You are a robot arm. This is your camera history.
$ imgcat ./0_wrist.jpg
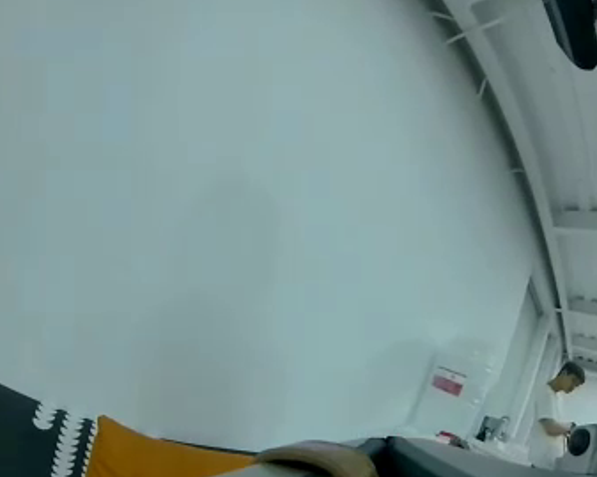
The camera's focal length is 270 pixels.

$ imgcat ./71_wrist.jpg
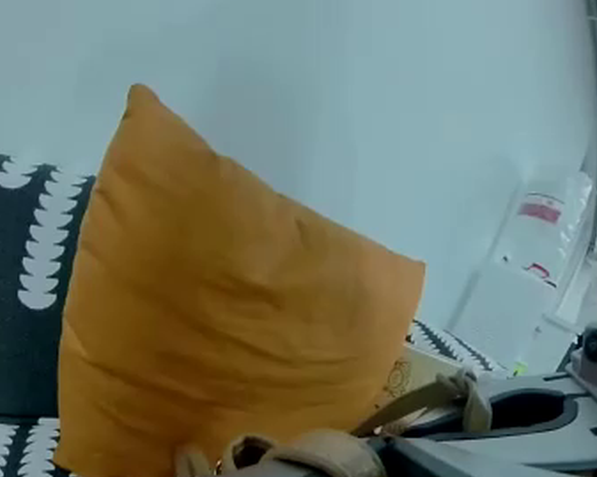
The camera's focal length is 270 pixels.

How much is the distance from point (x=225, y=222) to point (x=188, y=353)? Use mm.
121
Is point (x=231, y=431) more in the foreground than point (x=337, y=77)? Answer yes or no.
Yes
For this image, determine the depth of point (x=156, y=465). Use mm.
227
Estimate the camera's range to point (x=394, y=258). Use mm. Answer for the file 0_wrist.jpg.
1071
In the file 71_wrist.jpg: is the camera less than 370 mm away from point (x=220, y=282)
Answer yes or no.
Yes
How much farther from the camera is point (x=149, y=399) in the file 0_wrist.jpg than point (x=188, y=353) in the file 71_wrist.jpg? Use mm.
400
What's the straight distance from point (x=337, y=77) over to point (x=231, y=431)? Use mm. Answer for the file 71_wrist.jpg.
607
